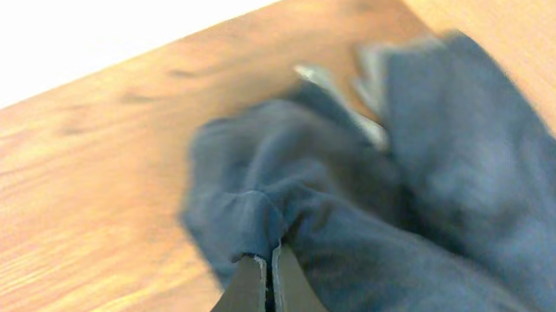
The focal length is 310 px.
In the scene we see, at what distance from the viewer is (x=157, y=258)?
361mm

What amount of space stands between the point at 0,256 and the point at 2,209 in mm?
60

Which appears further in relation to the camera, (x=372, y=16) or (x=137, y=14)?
(x=372, y=16)

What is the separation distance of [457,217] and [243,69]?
1.097 ft

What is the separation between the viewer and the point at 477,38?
444 mm

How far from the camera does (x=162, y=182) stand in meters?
0.40

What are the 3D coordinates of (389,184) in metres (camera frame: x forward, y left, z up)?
(0.368, -0.129, -0.033)

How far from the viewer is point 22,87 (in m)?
0.44

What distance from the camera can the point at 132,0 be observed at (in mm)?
409

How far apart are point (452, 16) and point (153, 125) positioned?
0.47 m

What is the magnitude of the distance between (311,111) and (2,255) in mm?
417

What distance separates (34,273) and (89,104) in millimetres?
231

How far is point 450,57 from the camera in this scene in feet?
1.39

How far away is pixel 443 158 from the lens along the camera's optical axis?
0.36 m

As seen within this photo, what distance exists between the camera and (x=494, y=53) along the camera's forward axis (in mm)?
431

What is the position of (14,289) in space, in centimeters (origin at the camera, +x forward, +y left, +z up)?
(34.9, 30.2, -15.4)

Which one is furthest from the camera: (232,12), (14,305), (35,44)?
(232,12)

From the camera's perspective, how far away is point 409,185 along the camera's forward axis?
367mm

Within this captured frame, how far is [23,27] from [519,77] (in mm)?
635

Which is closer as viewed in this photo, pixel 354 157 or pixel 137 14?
pixel 354 157

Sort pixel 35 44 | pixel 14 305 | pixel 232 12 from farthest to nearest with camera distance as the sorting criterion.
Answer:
pixel 232 12, pixel 35 44, pixel 14 305

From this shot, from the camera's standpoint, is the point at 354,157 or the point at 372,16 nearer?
the point at 354,157

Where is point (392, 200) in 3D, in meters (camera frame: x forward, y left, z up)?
(0.360, -0.130, -0.051)
